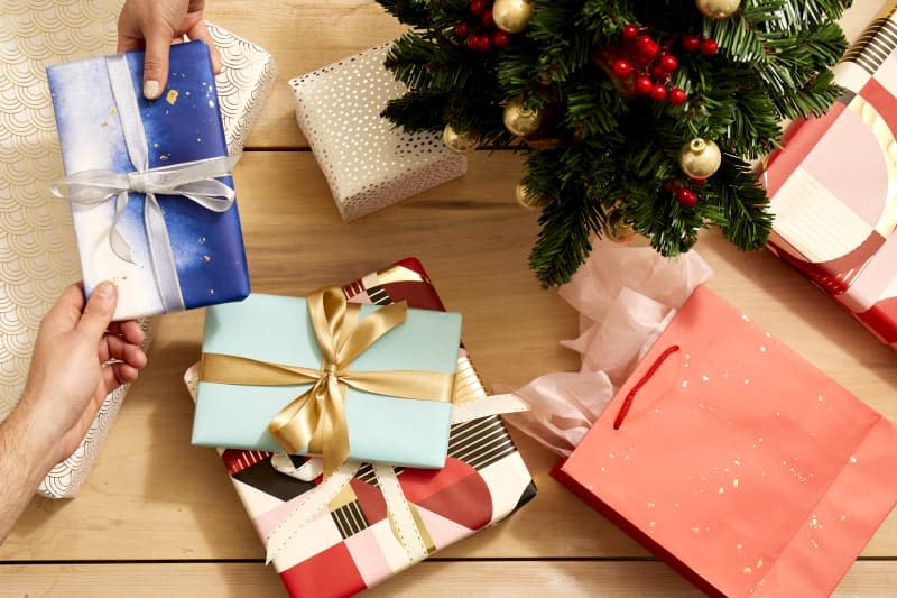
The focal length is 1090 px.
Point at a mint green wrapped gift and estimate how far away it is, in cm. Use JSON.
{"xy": [327, 379], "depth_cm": 110.7}
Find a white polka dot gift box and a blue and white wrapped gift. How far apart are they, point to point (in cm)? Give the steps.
White polka dot gift box: pixel (368, 136), depth ≈ 112.8 cm
Blue and white wrapped gift: pixel (150, 183), depth ≈ 100.4 cm
Difference across the image ≈ 20.1 cm
Depth difference = 112.8 - 100.4 = 12.4 cm
Distance = √(difference across the image² + depth difference²) = √(20.1² + 12.4²) = 23.6 cm
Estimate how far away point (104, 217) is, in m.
1.013
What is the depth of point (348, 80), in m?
1.136
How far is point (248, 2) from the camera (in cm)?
124.1
